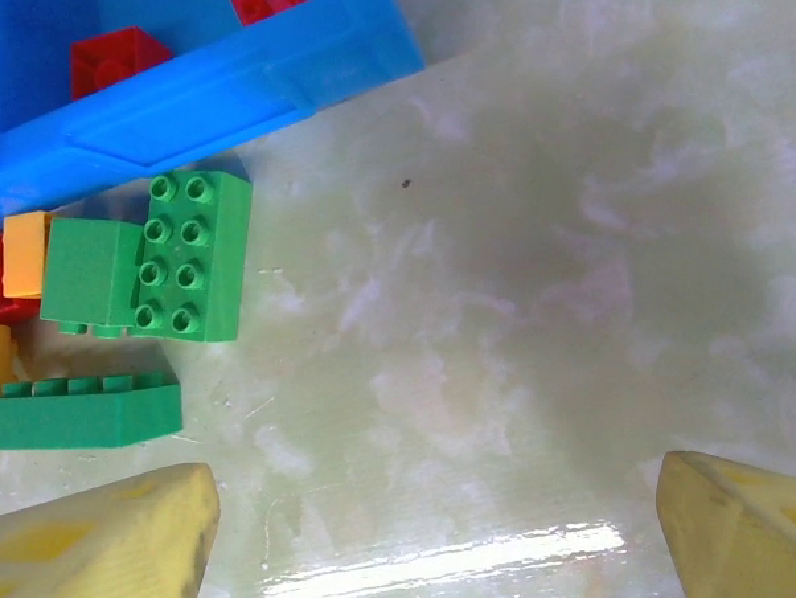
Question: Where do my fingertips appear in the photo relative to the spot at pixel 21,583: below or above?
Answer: In the photo, the fingertips are above the spot at pixel 21,583.

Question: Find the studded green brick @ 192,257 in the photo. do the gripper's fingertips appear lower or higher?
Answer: The gripper's fingertips are lower in the photo.

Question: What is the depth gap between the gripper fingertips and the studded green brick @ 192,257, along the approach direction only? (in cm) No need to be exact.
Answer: 11cm ahead.

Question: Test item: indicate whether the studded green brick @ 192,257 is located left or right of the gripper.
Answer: The answer is left.

